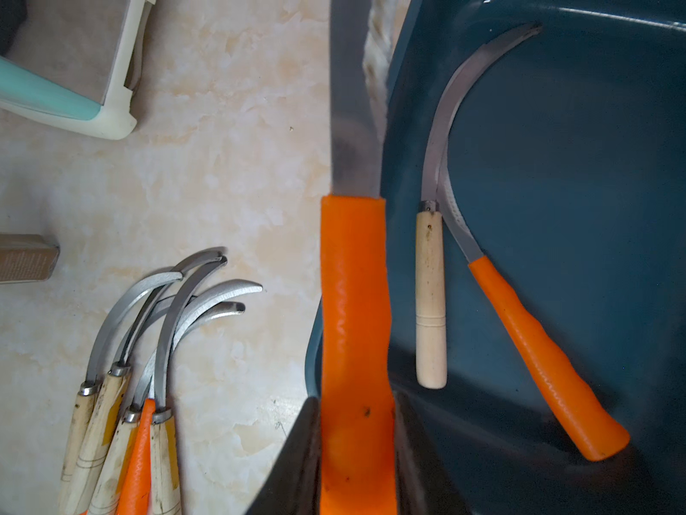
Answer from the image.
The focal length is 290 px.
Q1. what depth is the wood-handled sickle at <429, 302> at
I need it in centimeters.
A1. 21.9

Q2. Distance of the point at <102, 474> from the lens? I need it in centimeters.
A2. 31.3

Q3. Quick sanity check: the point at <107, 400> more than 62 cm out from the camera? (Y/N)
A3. N

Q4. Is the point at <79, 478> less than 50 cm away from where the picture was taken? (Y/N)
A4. Y

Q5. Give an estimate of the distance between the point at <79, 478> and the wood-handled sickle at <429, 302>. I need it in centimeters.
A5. 38.2

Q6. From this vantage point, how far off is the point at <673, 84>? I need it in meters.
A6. 0.193

